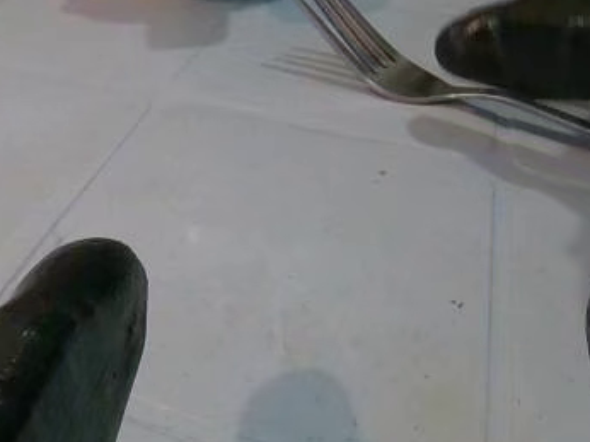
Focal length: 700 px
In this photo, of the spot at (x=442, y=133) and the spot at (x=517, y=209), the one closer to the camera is the spot at (x=517, y=209).
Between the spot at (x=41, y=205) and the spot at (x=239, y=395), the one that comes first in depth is the spot at (x=239, y=395).
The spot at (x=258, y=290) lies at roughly 16.0 cm from the camera.
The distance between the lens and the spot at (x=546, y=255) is 16.7 cm.
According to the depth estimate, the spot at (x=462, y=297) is 15.7 cm from the camera.
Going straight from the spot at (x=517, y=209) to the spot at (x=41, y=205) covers 12.7 cm.
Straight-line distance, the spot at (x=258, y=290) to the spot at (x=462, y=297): 4.7 cm.
